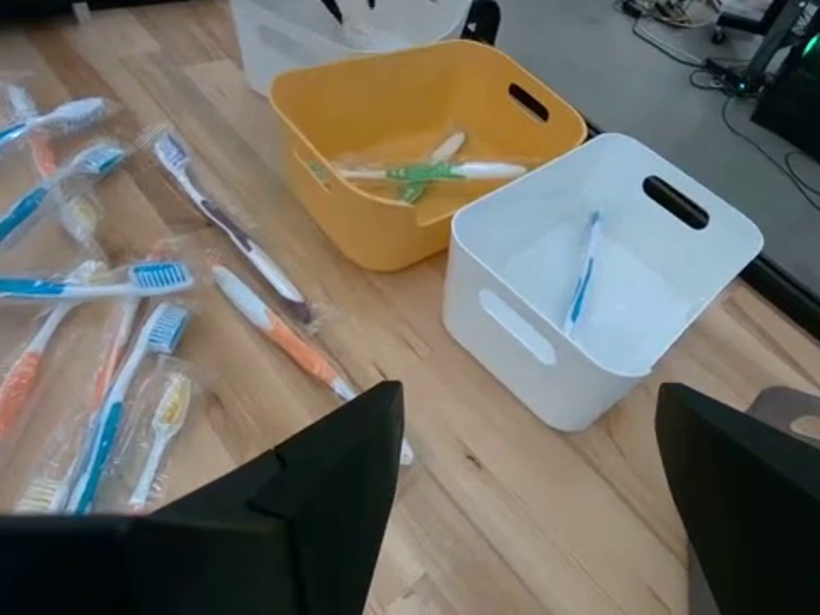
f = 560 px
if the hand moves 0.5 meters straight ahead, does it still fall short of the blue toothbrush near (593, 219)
No.
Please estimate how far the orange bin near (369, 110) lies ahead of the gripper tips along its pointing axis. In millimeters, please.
360 millimeters.
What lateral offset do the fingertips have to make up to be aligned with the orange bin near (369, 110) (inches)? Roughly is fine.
4 inches left, more or less.
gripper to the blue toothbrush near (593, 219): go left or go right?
Right, I think.
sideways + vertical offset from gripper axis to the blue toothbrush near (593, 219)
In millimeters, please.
To line the gripper up with the blue toothbrush near (593, 219) in its own frame, it should move 80 millimeters right and 32 millimeters down.
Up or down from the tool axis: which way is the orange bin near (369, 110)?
To aim directly at the orange bin near (369, 110), the end effector must shift, in its own frame, up.
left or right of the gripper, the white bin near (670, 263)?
The answer is right.
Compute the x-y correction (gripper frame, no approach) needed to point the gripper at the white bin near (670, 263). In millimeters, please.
The alignment correction needed for the white bin near (670, 263) in the gripper's own frame is 137 millimeters right and 61 millimeters down.
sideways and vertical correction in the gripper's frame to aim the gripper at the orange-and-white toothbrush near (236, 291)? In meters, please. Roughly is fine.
It's 0.16 meters left and 0.05 meters down in the gripper's frame.
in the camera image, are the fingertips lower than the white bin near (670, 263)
Yes.
